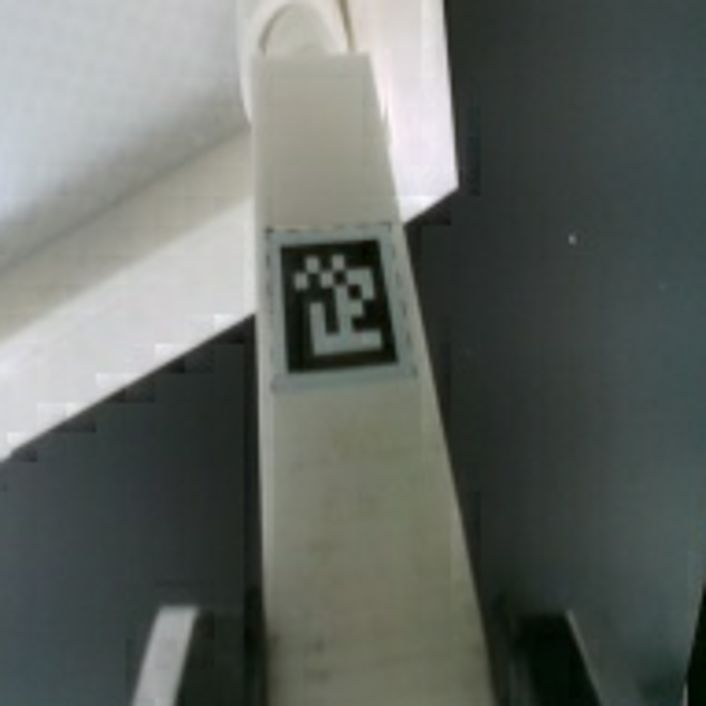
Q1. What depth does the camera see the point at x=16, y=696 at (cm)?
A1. 32.0 cm

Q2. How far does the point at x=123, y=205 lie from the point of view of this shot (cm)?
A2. 20.9 cm

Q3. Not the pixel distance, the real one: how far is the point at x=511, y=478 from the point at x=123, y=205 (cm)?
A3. 21.9 cm

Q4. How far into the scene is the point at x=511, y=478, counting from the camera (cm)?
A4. 32.7 cm

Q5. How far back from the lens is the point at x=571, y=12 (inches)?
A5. 8.6 in

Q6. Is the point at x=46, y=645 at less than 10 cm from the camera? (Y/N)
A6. N

